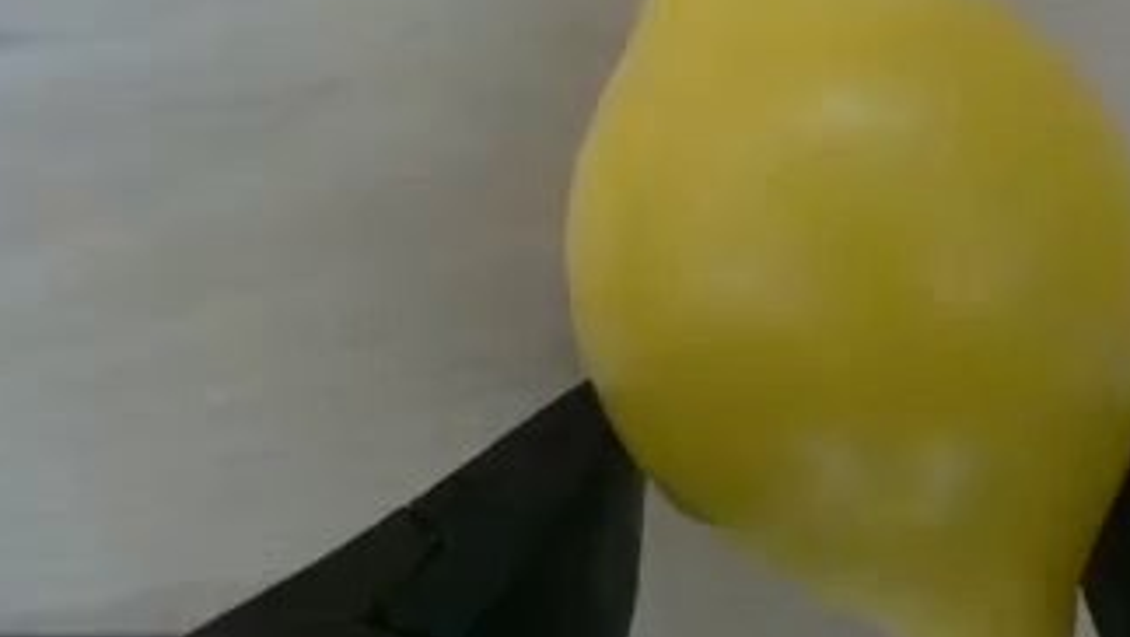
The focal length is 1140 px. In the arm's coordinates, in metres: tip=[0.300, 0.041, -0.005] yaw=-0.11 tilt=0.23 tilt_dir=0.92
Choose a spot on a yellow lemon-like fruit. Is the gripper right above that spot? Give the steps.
Yellow lemon-like fruit: pixel (862, 243)
Going straight down, the gripper lands at: (825, 410)
Gap right in the picture ≈ -0.002 m
Gap up in the picture ≈ 0.020 m
Picture right, in the arm's axes = (cos(yaw), sin(yaw)) = (cos(-0.11), sin(-0.11)) = (0.994, -0.110)
Picture up, in the arm's axes = (-sin(yaw), cos(yaw)) = (0.110, 0.994)
Move = gap right × picture right + gap up × picture up = -0.002 × (0.994, -0.110) + 0.020 × (0.110, 0.994) = (0.000, 0.020) m
Target = tip + move = (0.300, 0.041) + (0.000, 0.020) = (0.300, 0.061) m
Distance to move = √(0.000² + 0.020²) = 0.02000 m
Lined up (within 0.02 m)? 0.02000 ≥ 0.02, so no
